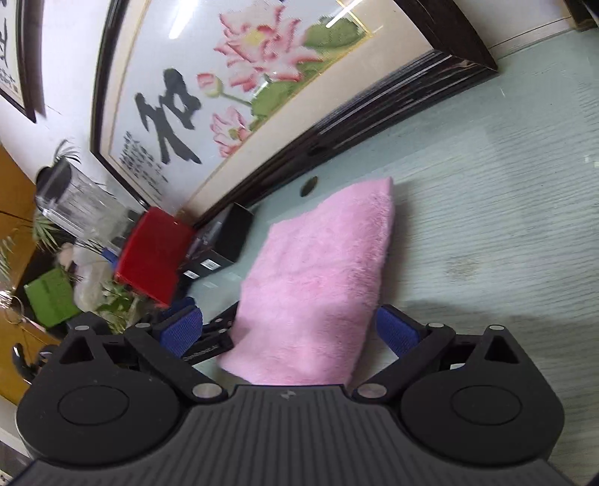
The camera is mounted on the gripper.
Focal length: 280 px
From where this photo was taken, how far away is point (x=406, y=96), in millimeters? roughly 242mm
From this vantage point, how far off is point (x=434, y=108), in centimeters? roughly 23.5cm
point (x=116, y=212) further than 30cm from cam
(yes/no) yes
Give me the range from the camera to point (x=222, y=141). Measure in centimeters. roughly 43.4cm
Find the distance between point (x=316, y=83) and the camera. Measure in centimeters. roughly 28.8cm
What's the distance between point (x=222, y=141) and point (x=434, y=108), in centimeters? roughly 33.0cm
